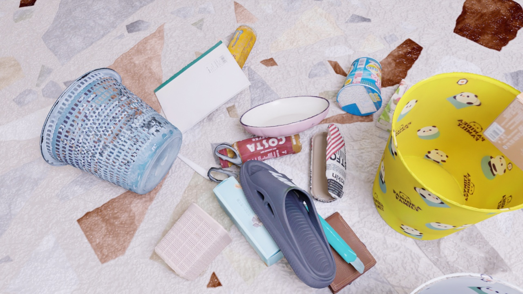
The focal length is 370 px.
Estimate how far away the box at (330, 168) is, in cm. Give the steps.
Opposite edges: (329, 124), (328, 202)
Real span ~ 16.2 cm
Span in pixels = sqrt((329 - 328)**2 + (202 - 124)**2) = 78 px
Depth = focal length * real span / span in pixels = 370 * 16.2 / 78 = 76.8 cm
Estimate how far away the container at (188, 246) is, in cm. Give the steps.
Opposite edges: (214, 219), (171, 269)
Real span ~ 12.2 cm
Span in pixels = sqrt((214 - 171)**2 + (269 - 219)**2) = 66 px
Depth = focal length * real span / span in pixels = 370 * 12.2 / 66 = 68.4 cm
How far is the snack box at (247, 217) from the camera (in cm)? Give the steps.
Opposite edges: (222, 181), (273, 264)
Real span ~ 18.7 cm
Span in pixels = sqrt((273 - 222)**2 + (264 - 181)**2) = 97 px
Depth = focal length * real span / span in pixels = 370 * 18.7 / 97 = 71.3 cm
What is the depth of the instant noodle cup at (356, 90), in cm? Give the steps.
Opposite edges: (360, 57), (360, 115)
Real span ~ 13.2 cm
Span in pixels = 115 - 57 = 58 px
Depth = focal length * real span / span in pixels = 370 * 13.2 / 58 = 84.2 cm
